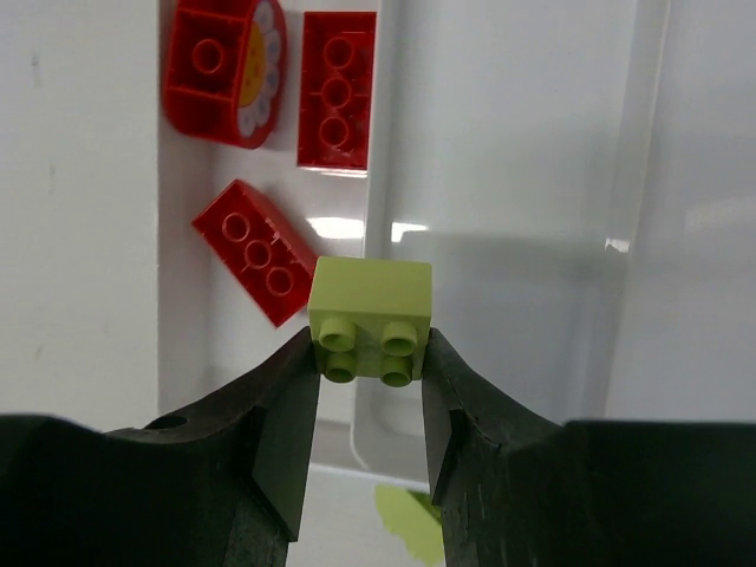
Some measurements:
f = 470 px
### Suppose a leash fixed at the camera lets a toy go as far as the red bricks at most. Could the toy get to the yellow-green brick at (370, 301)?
Yes

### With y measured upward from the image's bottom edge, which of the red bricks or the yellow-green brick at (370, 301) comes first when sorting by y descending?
The red bricks

